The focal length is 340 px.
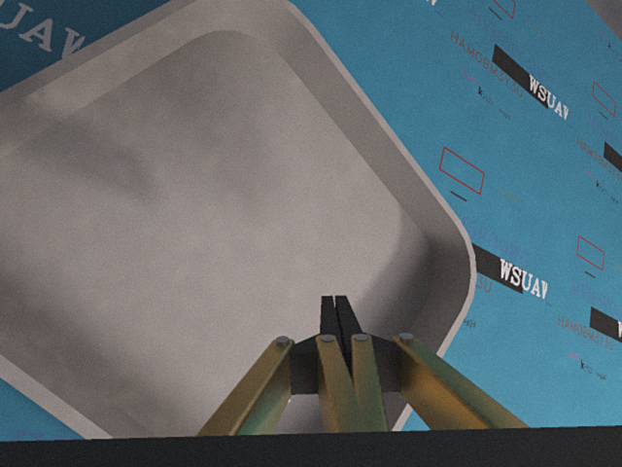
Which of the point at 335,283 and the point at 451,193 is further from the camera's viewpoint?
the point at 451,193

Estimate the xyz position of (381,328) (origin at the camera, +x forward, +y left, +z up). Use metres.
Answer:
(0.245, -0.051, -0.069)

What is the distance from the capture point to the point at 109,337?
0.172 m

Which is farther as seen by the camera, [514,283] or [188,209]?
[514,283]

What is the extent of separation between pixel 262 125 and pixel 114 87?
0.085 meters

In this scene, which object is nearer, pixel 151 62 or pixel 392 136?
pixel 151 62

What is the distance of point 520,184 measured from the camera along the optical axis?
34.1 cm

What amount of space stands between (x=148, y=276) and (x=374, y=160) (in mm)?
168

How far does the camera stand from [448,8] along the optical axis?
0.321m

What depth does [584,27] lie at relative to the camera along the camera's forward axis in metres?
0.436

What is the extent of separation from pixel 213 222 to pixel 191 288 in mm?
40

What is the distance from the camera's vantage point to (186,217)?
195mm

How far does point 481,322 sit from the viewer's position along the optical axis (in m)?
0.295

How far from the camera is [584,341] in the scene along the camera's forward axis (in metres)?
0.361

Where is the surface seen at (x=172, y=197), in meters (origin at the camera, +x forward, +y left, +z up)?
(0.193, 0.079, 0.020)

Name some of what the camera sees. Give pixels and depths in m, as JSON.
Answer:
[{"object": "tray", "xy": [206, 220], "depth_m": 0.199}]

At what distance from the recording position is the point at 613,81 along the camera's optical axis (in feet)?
1.495
